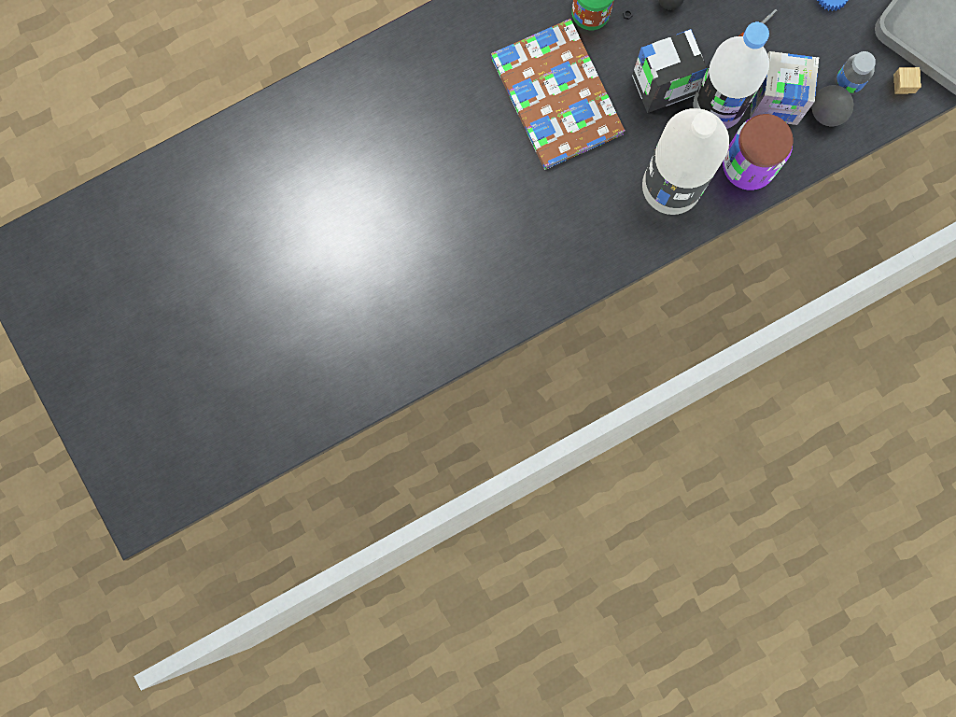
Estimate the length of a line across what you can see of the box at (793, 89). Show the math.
Real size ~ 7.6 cm
Opposite edges: (761, 85), (815, 92)
Apparent size = sqrt((815 - 761)**2 + (92 - 85)**2) = 54 px
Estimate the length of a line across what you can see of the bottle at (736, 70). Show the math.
Real size ~ 7.3 cm
Opposite edges: (713, 57), (760, 84)
Apparent size = sqrt((760 - 713)**2 + (84 - 57)**2) = 54 px
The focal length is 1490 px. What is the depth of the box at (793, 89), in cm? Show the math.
Depth = focal length * real size / apparent size = 1490 * 7.6 / 54 = 209.7 cm
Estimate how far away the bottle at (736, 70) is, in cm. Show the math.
Depth = focal length * real size / apparent size = 1490 * 7.3 / 54 = 201.4 cm
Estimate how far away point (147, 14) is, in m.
2.966
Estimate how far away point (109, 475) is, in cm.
212.2
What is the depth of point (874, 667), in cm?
279.6
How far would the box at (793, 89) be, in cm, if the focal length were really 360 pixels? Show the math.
Depth = focal length * real size / apparent size = 360 * 7.6 / 54 = 50.7 cm
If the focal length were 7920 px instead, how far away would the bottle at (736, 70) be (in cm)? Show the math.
Depth = focal length * real size / apparent size = 7920 * 7.3 / 54 = 1070.7 cm
